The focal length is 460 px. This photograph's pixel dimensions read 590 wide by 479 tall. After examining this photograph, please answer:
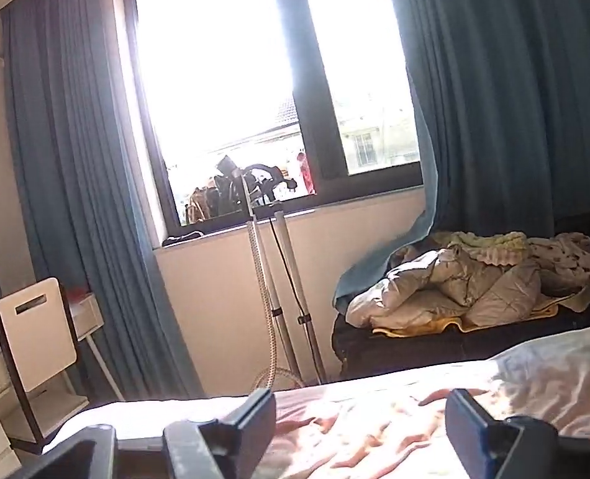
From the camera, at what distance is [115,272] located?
80.03 inches

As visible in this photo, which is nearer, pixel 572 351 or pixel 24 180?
pixel 572 351

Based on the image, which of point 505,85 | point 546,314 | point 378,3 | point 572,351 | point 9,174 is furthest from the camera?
point 9,174

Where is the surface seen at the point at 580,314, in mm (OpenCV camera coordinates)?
(859, 213, 1200)

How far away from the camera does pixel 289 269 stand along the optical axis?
1.585m

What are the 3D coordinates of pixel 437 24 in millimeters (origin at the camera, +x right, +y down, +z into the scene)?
(518, -846, 1597)

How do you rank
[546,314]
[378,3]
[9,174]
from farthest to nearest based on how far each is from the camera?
1. [9,174]
2. [378,3]
3. [546,314]

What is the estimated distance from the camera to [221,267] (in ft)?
6.637

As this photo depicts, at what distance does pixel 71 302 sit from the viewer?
186.0cm

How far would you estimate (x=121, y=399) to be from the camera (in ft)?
6.569

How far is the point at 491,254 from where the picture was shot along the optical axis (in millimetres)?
1337

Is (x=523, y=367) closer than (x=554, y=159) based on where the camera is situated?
Yes

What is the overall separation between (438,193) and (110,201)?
140.5 cm

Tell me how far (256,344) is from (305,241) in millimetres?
518

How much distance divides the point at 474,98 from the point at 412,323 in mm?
923

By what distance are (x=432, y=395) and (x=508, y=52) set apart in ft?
4.757

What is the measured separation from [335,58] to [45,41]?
145.5cm

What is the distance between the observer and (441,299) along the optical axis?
1.361 metres

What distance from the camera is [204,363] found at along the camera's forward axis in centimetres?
212.8

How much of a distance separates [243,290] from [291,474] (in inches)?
56.53

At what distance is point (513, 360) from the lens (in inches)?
28.40

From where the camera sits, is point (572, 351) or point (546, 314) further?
point (546, 314)

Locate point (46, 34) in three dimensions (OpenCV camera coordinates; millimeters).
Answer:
(-1270, -1043, 1920)
